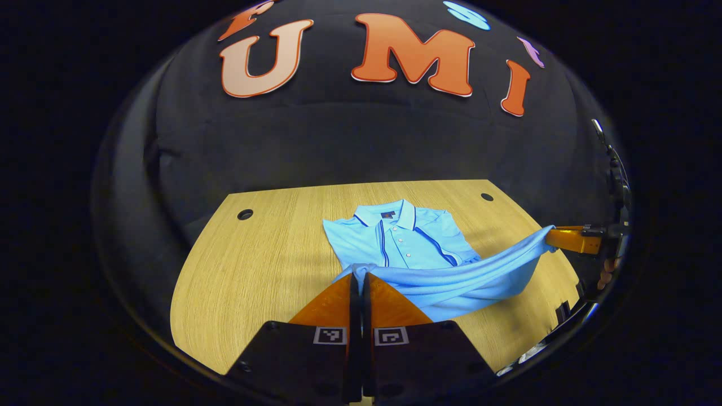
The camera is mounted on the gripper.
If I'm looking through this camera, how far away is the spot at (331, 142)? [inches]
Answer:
About 20.1 in.
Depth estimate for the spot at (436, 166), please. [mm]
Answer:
About 617 mm.
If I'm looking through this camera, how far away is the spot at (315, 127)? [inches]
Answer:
About 18.3 in.
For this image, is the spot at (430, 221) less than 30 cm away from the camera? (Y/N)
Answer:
N.
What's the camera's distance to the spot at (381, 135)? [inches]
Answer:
About 19.9 in.
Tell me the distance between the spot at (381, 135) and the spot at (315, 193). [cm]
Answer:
About 31.0 cm.
